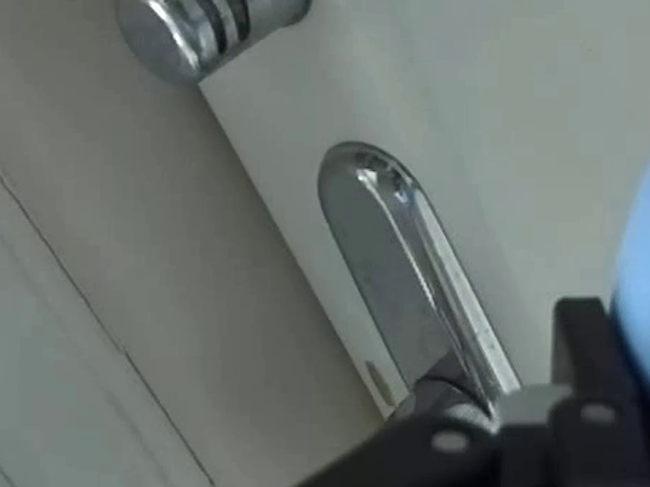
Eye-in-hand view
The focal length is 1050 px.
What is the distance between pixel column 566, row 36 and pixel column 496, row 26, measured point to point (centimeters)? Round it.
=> 4
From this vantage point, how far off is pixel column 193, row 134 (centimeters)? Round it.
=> 49
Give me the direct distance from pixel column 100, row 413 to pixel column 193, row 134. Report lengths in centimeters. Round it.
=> 13
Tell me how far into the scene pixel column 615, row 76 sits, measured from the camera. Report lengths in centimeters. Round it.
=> 43
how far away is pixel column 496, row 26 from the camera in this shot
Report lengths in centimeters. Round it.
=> 39
